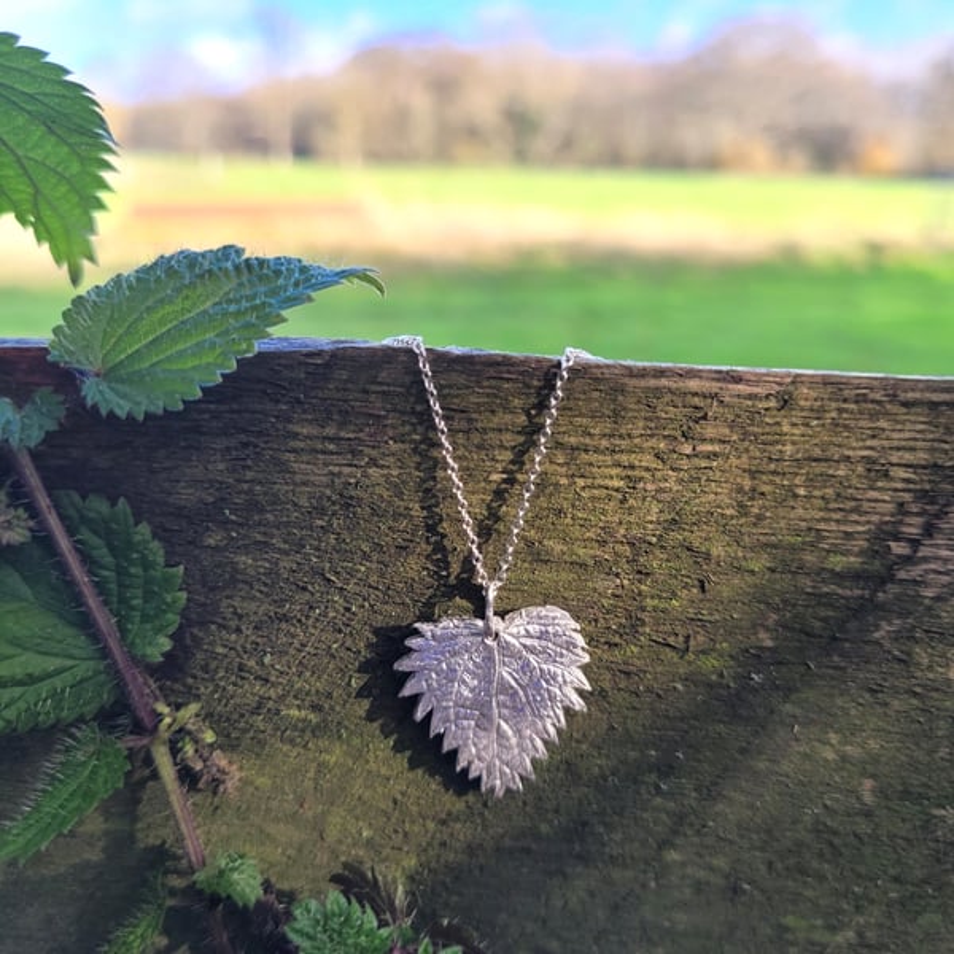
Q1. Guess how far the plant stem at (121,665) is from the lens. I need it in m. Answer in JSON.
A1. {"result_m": 0.17}

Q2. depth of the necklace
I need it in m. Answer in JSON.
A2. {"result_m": 0.17}

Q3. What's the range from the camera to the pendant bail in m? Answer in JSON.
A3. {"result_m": 0.17}

